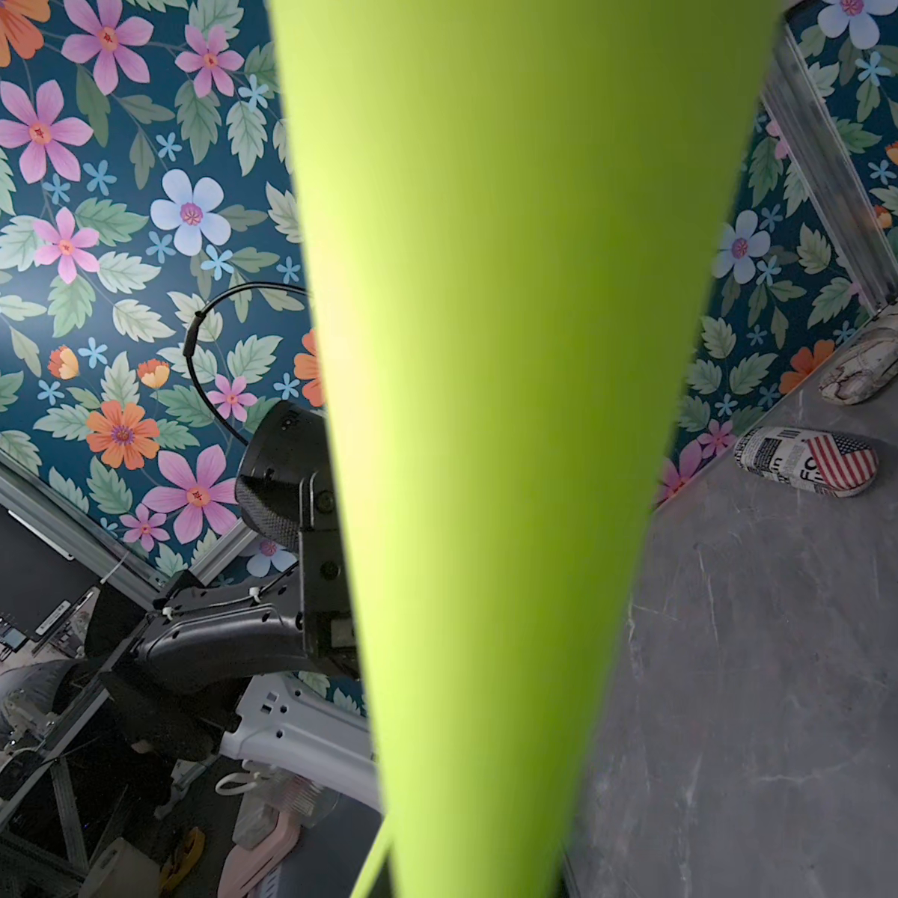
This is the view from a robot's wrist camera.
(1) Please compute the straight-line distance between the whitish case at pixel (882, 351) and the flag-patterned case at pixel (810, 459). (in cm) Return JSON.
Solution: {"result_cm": 15.8}
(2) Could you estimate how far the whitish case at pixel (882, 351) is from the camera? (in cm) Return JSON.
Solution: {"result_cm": 59.2}
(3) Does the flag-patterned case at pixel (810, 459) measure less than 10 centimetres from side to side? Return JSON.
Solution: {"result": true}
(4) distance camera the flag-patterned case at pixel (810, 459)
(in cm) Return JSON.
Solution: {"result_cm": 56.8}
